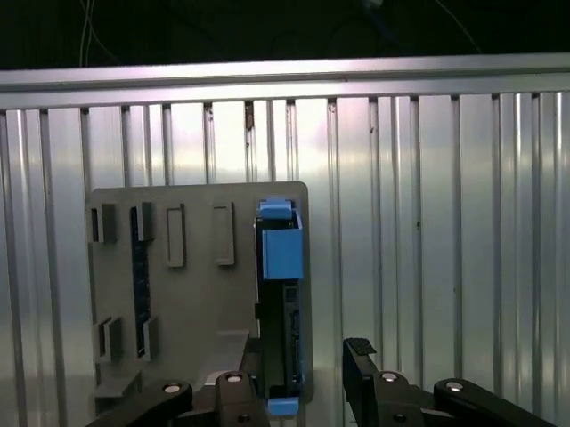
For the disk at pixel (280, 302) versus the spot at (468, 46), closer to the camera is the disk at pixel (280, 302).
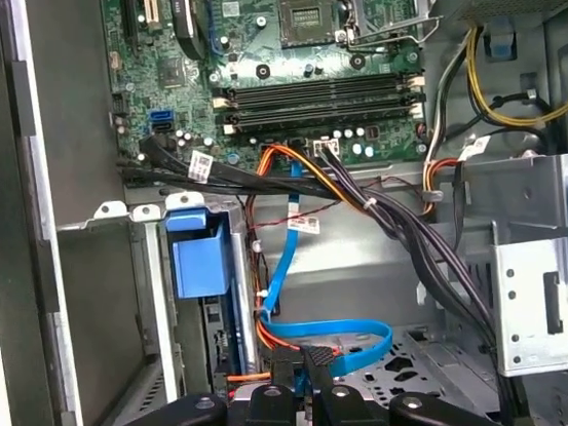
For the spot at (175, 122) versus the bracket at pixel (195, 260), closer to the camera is the bracket at pixel (195, 260).
